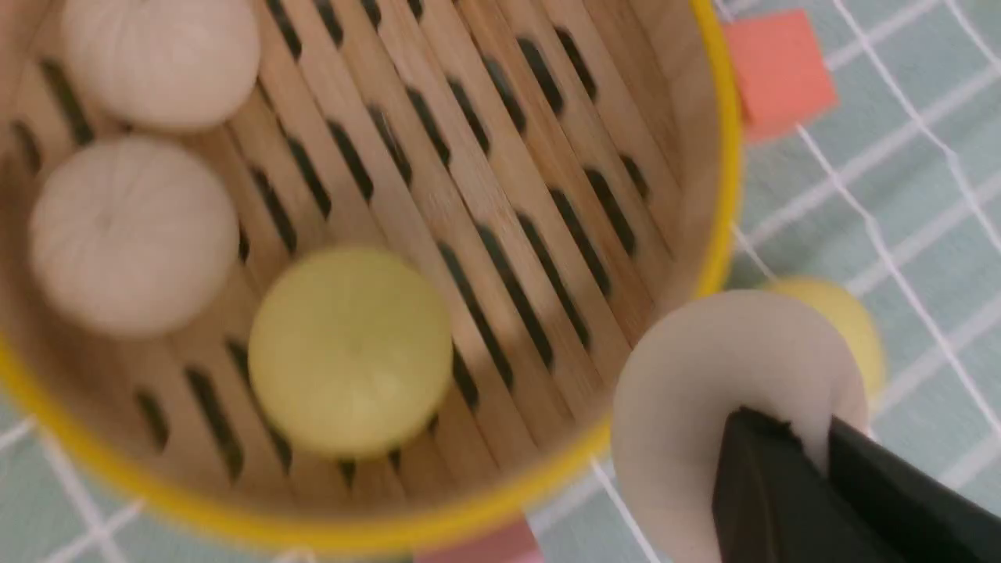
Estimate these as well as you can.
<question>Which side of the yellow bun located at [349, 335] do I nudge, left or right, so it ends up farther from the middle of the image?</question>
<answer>Right</answer>
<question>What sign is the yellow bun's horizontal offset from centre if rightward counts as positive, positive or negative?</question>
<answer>Negative</answer>
